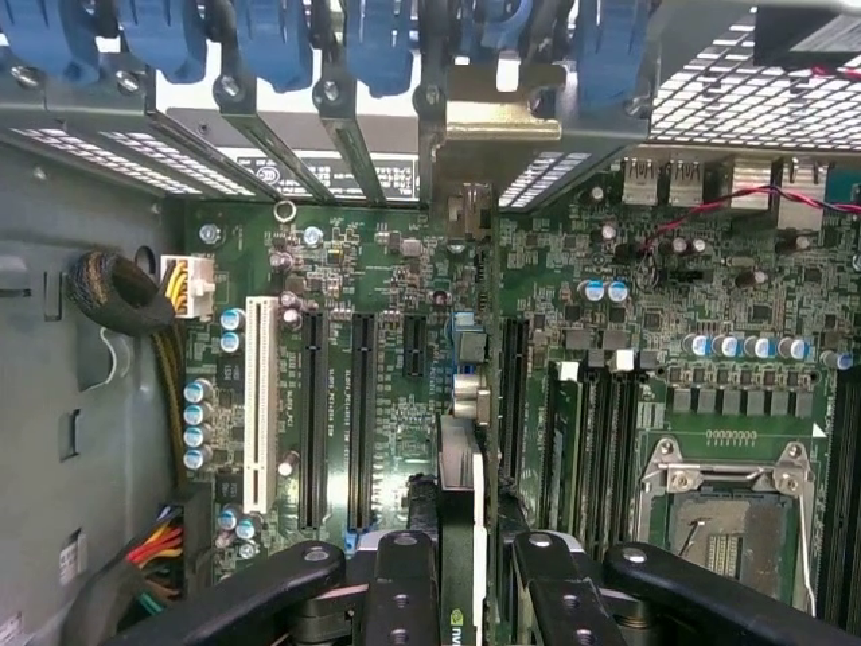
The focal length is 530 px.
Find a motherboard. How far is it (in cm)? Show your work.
Location: (670, 366)
Edges: (187, 363), (836, 395)
Size in the image = sqrt((836 - 187)^2 + (395 - 363)^2) = 650 px
Actual size: about 27.4 cm
Depth = focal length * actual size / size in the image = 530 * 27.4 / 650 = 22.3 cm
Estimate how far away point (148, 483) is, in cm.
20.6
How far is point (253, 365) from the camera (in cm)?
20.7
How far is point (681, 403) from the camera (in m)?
0.215
